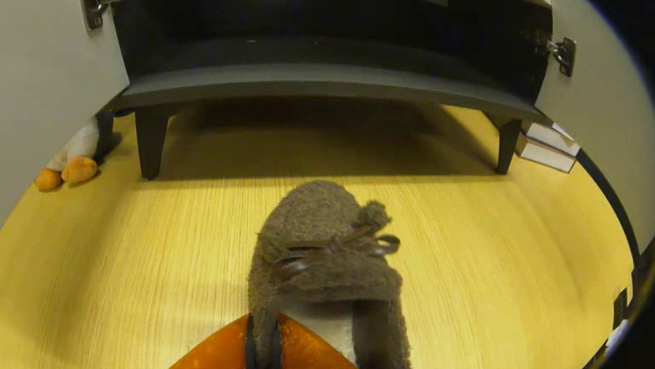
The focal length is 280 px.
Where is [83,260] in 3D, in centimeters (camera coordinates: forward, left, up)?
(18.9, 24.9, -8.9)

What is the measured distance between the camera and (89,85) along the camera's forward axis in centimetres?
13.8

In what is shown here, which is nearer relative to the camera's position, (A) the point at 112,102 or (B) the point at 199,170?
(A) the point at 112,102

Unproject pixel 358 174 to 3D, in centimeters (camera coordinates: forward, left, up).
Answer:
(32.3, -3.7, 1.4)

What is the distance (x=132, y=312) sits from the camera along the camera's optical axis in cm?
16.6

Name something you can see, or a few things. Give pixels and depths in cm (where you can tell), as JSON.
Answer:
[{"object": "brown shoe", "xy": [327, 257]}, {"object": "wooden floor", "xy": [109, 300], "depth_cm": 16.8}]

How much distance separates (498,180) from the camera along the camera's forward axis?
0.349 metres

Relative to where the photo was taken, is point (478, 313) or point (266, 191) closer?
point (478, 313)

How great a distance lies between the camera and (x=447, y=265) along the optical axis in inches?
9.25

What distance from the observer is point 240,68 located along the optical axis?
22.5 cm

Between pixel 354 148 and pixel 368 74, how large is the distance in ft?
0.469

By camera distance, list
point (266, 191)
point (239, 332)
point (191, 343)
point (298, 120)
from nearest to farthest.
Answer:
point (239, 332), point (191, 343), point (266, 191), point (298, 120)

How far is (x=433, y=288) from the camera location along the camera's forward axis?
0.706 feet

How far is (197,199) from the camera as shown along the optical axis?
0.273 metres

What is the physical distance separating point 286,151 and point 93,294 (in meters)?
0.295

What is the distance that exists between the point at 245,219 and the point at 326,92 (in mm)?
156

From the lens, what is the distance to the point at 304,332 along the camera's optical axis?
4.48 inches

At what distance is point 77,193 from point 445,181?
496mm
